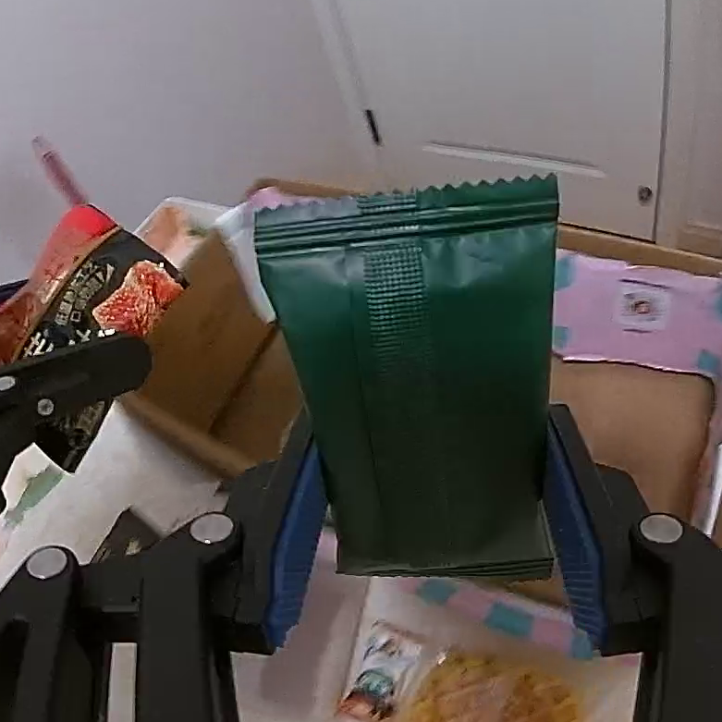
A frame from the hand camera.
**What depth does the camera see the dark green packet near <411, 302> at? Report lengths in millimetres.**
Maybe 93 mm.

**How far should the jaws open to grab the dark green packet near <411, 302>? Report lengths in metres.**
I'd put it at 0.044 m.

